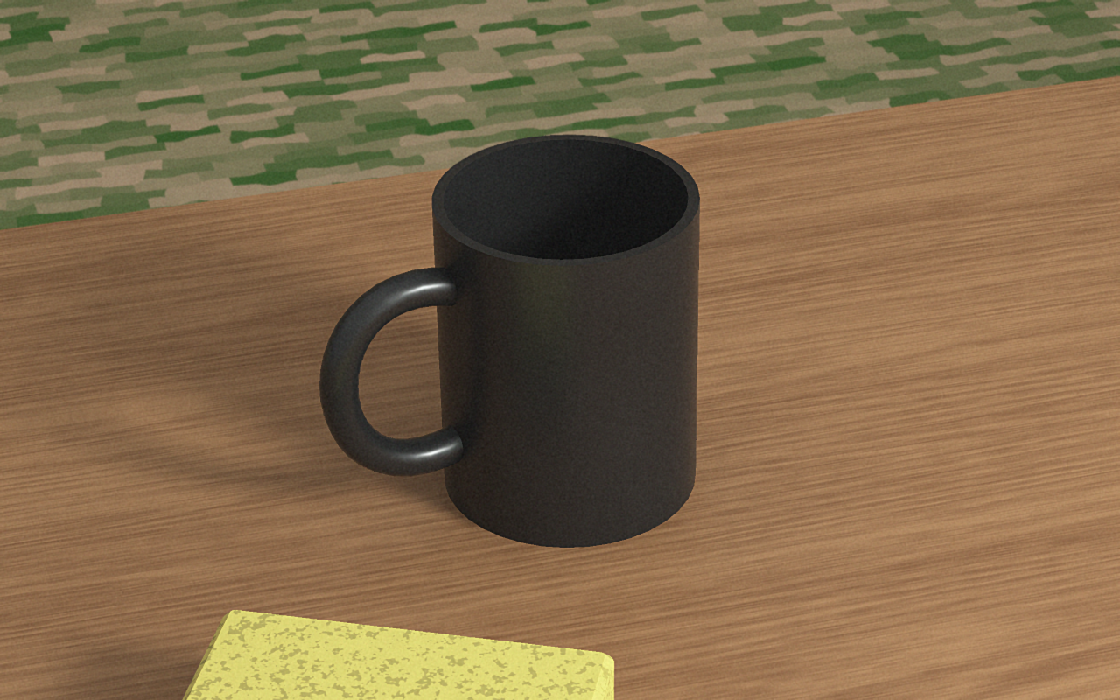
The real-world width of the mug at 548,342 is close to 9.7 centimetres.
